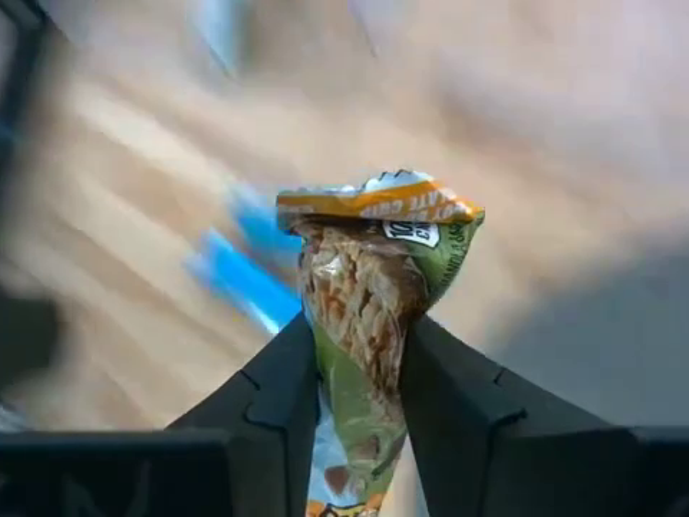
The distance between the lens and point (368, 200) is 8.9 centimetres.
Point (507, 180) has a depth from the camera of 24.9 centimetres.
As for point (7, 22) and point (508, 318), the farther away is point (7, 22).
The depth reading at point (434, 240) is 9.0 centimetres.
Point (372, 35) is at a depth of 27.9 centimetres.
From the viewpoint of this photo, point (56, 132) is 39.4 centimetres away.
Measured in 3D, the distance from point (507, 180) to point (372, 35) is 11.9 centimetres.
